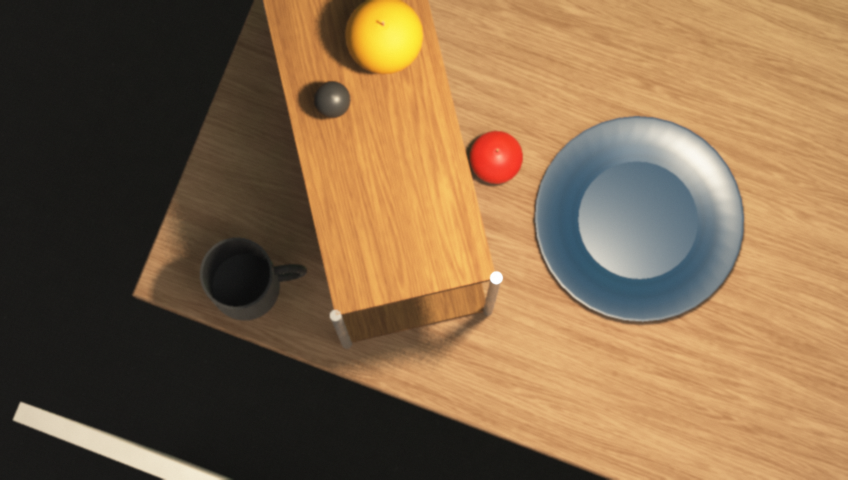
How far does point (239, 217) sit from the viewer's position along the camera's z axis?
7.143 ft

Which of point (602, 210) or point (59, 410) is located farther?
point (59, 410)

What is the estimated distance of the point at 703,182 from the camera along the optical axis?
217.3cm

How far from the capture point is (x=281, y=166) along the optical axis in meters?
2.188

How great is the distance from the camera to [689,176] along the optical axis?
2.177m

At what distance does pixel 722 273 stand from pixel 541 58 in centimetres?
34.4

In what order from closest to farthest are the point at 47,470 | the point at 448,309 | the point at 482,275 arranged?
the point at 482,275 → the point at 448,309 → the point at 47,470

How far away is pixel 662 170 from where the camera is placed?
2.182 m

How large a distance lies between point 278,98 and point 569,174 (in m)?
0.368

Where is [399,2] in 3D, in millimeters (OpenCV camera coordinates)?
(-26, -248, 1878)

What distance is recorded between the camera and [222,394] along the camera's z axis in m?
2.984

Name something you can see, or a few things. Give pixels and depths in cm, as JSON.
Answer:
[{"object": "mug", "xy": [244, 278], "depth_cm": 216.0}]

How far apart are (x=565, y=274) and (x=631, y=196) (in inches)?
5.04

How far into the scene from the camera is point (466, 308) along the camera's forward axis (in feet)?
7.036

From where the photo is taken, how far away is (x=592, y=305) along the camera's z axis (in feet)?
7.019

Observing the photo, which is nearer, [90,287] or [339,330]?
[339,330]

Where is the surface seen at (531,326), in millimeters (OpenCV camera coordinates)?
(129, 104, 2154)

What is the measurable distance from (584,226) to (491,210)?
11.4cm
